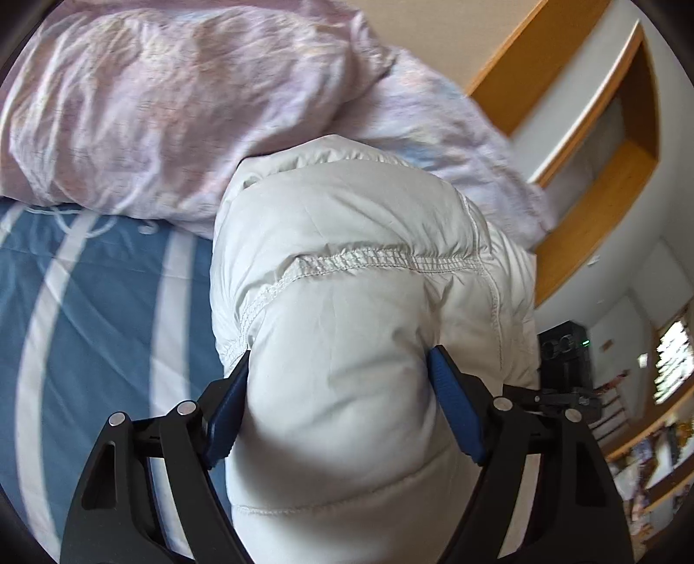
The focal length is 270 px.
Operator: Seen from the camera, which is farther off, the puffy white quilted jacket near [347, 260] or the spot at [156, 120]?
Robot: Between the puffy white quilted jacket near [347, 260] and the spot at [156, 120], the one lying at greater depth is the spot at [156, 120].
Operator: Looking at this photo, is the spot at [415, 114] or the crumpled pink duvet near [173, 100] farther from where the picture was taken?
Robot: Of the two, the spot at [415, 114] and the crumpled pink duvet near [173, 100], the farther is the spot at [415, 114].
Operator: Tell me the distance from the viewpoint to the spot at [565, 205]. (in millimeters)
Robot: The spot at [565, 205] appears at a camera distance of 1148 millimeters.
Operator: Need depth of the spot at [297, 323] from the camera. (in millimeters)
Robot: Measured from the camera, the spot at [297, 323] is 112 millimeters away.
